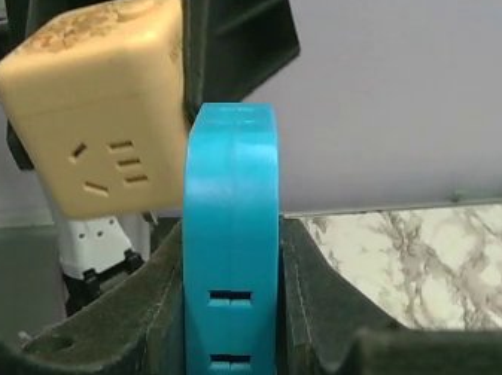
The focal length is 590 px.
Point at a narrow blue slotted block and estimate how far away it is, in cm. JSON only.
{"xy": [231, 171], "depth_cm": 9.8}
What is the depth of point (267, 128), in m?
0.109
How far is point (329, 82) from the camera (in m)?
0.878
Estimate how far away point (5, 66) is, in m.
0.167
